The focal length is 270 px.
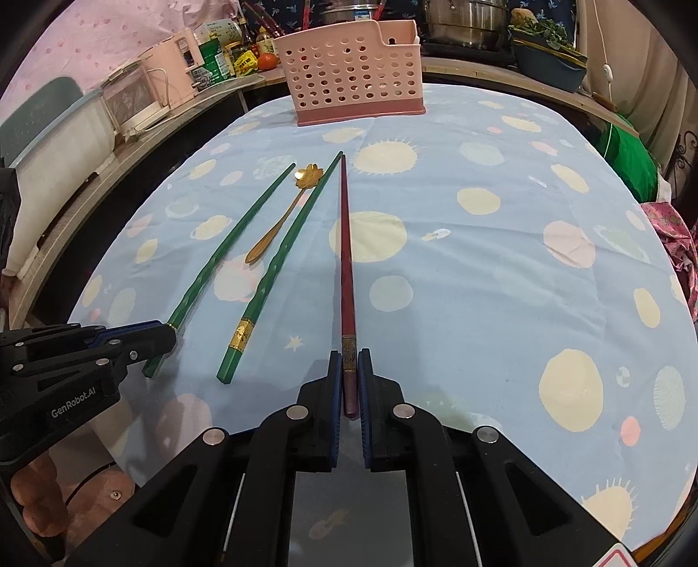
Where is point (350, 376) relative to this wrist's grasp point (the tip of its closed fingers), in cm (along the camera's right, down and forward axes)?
(-0.1, 0.1, -1.2)

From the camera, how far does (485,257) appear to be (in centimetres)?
15.4

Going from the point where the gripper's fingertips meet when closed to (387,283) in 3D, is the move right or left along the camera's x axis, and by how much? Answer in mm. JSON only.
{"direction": "right", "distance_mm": 20}

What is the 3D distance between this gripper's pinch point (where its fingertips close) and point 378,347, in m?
0.017

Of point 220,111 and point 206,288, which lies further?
point 220,111

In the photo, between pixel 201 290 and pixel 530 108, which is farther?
pixel 530 108

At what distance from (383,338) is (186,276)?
16.5 centimetres

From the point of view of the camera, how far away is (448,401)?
114 millimetres

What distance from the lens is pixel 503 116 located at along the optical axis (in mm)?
290

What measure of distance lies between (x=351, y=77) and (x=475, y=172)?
21.8 centimetres

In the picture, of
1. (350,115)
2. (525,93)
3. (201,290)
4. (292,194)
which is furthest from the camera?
(525,93)

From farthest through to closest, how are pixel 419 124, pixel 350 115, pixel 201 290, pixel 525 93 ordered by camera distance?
1. pixel 525 93
2. pixel 350 115
3. pixel 419 124
4. pixel 201 290

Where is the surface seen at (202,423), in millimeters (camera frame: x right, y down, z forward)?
(-84, 73, 123)

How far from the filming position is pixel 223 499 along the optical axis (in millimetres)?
47

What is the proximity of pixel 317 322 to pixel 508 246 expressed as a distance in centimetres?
13.2

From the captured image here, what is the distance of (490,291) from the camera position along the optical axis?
0.141m

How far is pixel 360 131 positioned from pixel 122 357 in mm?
319

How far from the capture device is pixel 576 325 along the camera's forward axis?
11.8 cm

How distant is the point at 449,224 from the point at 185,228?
245mm

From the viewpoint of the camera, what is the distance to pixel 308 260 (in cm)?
17.7

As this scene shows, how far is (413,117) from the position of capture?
0.292 meters

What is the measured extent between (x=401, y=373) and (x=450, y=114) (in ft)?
1.144

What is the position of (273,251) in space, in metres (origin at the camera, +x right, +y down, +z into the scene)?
(-0.055, -0.030, 0.188)

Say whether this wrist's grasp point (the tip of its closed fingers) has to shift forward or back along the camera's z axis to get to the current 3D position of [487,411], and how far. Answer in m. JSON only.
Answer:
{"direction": "back", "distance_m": 0.022}

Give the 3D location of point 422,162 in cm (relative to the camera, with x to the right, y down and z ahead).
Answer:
(6.6, -12.2, 22.4)

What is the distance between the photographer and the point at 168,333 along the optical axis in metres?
0.138

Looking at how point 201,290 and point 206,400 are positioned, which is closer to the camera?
point 206,400
